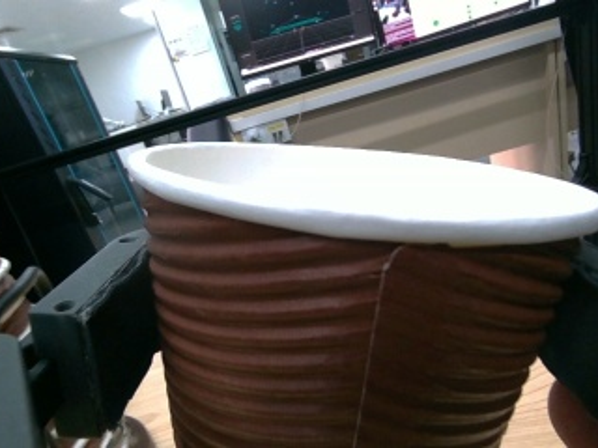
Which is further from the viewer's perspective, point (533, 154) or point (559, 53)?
point (533, 154)

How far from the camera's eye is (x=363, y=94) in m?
1.434

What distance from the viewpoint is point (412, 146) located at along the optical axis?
4.979 ft

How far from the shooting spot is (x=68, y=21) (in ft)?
12.406

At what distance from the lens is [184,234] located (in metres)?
0.062

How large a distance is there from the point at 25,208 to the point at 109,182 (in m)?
0.572

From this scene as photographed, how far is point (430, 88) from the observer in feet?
4.747

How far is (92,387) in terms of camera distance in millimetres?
65

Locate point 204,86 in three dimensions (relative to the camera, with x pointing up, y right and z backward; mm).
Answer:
(1463, -1003, -4338)

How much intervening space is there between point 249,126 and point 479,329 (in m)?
1.465

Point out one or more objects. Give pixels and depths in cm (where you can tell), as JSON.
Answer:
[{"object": "beige counter", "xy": [434, 103], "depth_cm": 146.6}, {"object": "dark glass-fronted cabinet", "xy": [53, 120]}]

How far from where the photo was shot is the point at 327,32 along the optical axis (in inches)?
67.84

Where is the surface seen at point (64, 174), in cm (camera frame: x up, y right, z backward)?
(16.9, -80.2, -139.9)

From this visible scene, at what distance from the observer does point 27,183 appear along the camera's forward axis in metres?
1.257

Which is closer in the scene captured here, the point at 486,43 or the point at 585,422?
the point at 585,422

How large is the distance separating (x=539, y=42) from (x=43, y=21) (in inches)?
163.12

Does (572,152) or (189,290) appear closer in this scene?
(189,290)

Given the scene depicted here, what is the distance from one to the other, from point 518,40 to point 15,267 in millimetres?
1795
